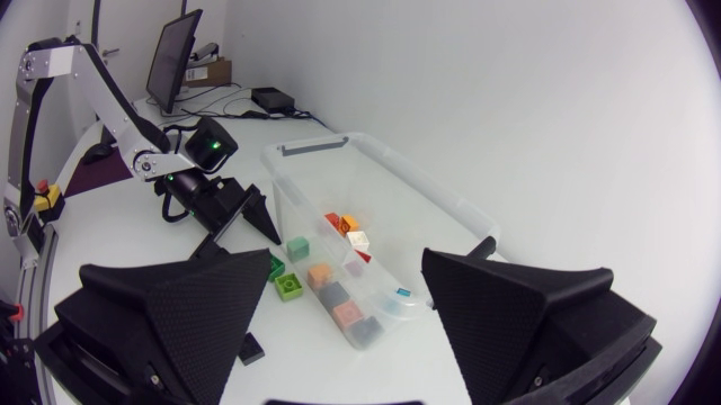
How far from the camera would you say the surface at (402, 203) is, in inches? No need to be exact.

15 inches

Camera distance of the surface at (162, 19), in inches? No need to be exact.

59 inches

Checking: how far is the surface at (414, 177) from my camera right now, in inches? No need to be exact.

14 inches

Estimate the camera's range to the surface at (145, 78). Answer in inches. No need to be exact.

67 inches

